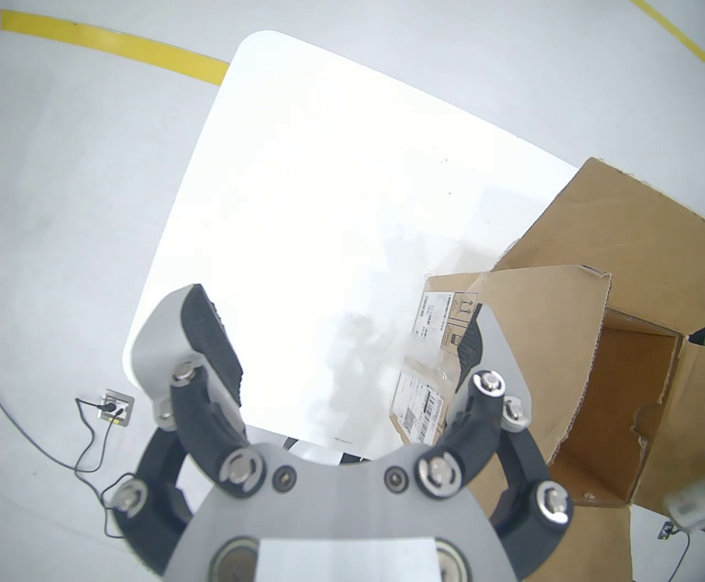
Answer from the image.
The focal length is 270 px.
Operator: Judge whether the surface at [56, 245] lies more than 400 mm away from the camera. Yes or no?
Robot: yes
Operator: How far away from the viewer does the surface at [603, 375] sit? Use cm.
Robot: Roughly 38.0 cm from the viewpoint.
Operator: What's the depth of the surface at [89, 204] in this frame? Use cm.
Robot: Somewhere near 93.3 cm.
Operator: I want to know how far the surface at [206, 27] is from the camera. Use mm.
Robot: Maybe 948 mm.
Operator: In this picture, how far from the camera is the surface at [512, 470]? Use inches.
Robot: Somewhere near 2.9 in.
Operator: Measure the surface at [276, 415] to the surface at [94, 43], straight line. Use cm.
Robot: 159.4 cm
